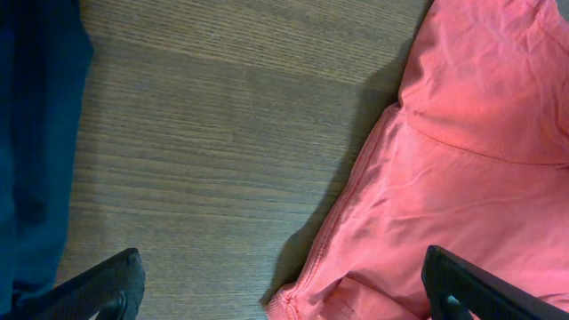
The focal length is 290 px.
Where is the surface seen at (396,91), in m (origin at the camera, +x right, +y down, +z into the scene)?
(0.087, -0.054, 0.225)

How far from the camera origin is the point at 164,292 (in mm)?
187

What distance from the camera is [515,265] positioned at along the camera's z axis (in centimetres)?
27.3

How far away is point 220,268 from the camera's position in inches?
7.72

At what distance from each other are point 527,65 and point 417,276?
21.2 cm

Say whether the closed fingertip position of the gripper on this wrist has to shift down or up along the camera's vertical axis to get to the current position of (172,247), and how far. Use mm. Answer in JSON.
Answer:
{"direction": "down", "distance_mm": 23}

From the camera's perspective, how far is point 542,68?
0.859 feet

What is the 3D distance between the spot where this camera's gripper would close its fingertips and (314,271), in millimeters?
120

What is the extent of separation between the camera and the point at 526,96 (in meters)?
0.259

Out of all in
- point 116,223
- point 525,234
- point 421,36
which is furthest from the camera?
point 525,234

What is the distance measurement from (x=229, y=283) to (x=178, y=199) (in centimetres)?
6.8

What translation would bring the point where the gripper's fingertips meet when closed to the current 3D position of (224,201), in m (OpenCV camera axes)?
(-0.040, -0.006, 0.099)

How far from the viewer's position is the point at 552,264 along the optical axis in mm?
288

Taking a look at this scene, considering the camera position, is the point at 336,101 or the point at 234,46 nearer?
the point at 234,46

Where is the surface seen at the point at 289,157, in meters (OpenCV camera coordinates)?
(0.003, -0.002, 0.204)

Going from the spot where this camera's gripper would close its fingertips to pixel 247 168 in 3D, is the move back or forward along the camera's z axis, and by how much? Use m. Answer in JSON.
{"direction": "forward", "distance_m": 0.101}

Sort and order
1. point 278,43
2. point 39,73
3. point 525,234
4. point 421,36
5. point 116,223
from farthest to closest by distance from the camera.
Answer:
1. point 525,234
2. point 421,36
3. point 278,43
4. point 116,223
5. point 39,73

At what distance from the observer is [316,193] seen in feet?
0.696

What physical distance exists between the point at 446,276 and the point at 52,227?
0.185 m

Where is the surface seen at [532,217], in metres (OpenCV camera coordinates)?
(0.239, 0.055, 0.275)

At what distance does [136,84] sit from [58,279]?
12.6 cm

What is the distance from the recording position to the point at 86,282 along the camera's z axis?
70 mm

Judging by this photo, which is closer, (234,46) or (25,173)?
(25,173)

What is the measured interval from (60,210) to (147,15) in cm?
12.2

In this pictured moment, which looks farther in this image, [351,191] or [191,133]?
[351,191]

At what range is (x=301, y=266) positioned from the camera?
0.213 meters

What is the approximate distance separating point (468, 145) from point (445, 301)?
0.202 metres
